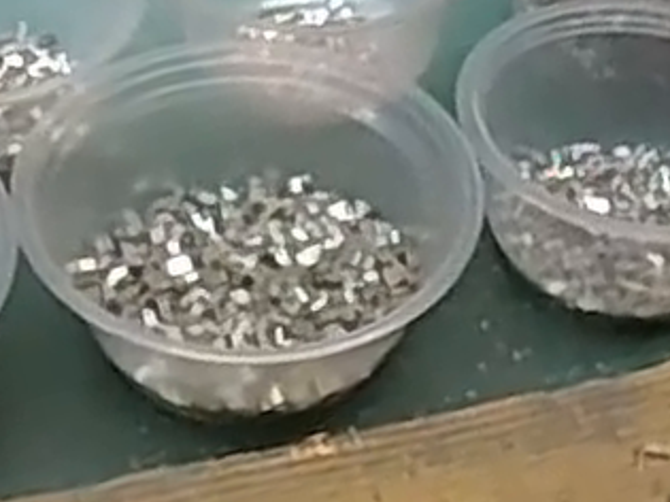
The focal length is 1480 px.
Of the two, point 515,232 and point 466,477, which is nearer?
point 466,477

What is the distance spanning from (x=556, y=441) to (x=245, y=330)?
0.10 metres

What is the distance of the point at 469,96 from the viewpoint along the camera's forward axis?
0.46 m

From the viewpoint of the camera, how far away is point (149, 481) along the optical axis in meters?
0.42

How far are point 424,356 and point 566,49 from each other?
0.494 feet

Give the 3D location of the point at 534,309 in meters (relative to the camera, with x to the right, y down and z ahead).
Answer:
(0.065, 0.019, 0.481)

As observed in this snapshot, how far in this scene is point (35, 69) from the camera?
53.8cm

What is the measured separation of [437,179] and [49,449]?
0.14 meters

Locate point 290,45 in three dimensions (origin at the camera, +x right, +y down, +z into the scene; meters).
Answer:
(-0.017, -0.079, 0.568)

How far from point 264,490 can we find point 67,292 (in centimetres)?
8.0

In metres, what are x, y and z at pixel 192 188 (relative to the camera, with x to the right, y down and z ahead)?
(-0.047, -0.021, 0.491)

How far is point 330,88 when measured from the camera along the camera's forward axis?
47.8 centimetres

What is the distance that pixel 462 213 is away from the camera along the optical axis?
0.44m

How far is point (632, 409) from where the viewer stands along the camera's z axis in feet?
1.44

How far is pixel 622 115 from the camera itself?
53.4cm

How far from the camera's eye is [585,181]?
0.50 m

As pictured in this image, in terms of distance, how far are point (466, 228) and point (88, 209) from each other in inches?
4.72

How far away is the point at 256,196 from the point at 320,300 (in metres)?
0.06

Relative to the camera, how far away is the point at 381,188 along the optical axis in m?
0.48
